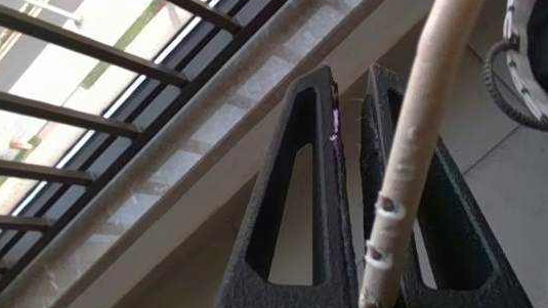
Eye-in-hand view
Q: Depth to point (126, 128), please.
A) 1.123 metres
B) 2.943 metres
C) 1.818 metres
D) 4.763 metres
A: A)
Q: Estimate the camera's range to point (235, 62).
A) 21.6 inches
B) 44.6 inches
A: B)
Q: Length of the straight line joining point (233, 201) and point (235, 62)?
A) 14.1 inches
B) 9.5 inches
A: A)
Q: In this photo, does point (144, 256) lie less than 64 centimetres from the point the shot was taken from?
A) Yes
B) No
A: B)
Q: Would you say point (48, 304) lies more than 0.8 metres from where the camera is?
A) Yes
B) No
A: A)
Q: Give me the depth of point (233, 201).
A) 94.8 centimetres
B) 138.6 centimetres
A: B)
